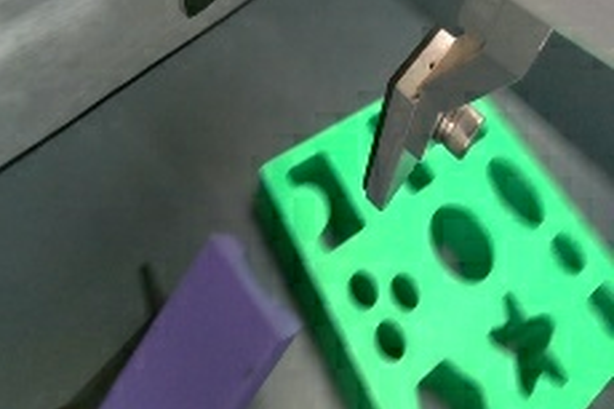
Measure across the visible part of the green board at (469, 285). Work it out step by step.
Real size ~ 23.9 cm
Endpoints: (327, 356), (588, 228)
Size in the image = sqrt((588 - 327)**2 + (356 - 228)**2) = 291 px
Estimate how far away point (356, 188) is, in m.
0.341
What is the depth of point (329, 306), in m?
0.295
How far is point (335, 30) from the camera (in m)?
0.498
